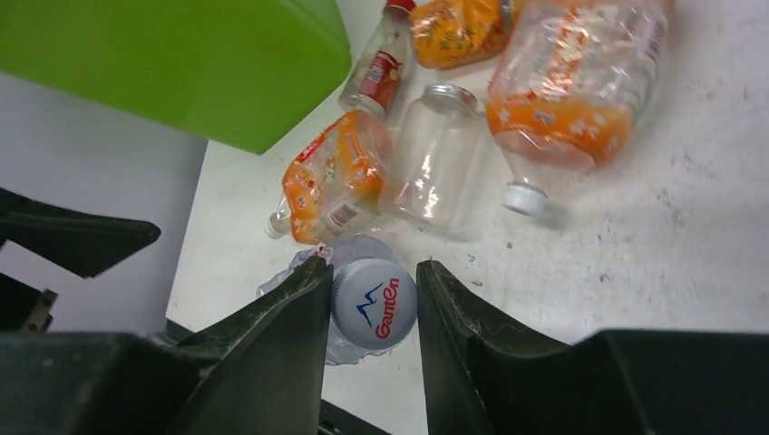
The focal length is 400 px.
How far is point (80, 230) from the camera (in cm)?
25.2
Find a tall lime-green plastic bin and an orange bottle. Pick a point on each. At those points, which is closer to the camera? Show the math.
Tall lime-green plastic bin: pixel (219, 67), depth ≈ 46.6 cm
Orange bottle: pixel (575, 76), depth ≈ 28.1 cm
Compare the depths: 28.1 < 46.6
Answer: orange bottle
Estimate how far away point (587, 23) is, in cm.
27.6
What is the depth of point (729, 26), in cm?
28.1
